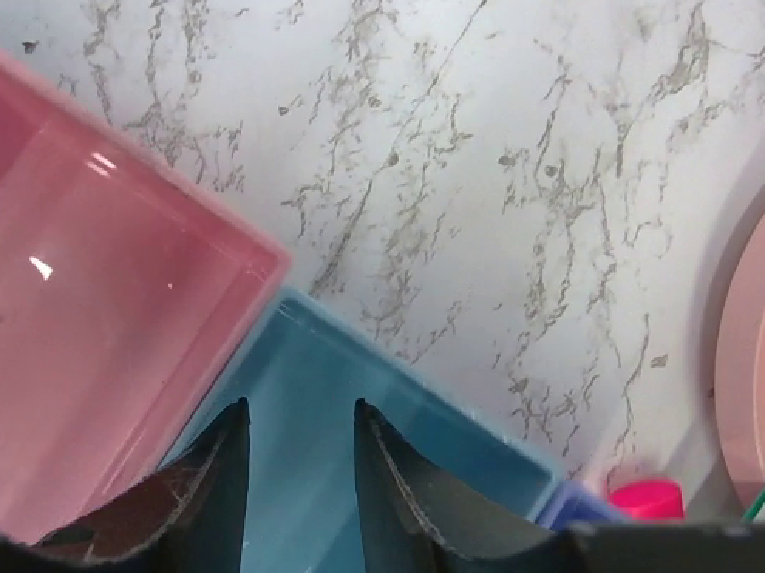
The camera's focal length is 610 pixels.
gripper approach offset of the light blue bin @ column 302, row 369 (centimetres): 3
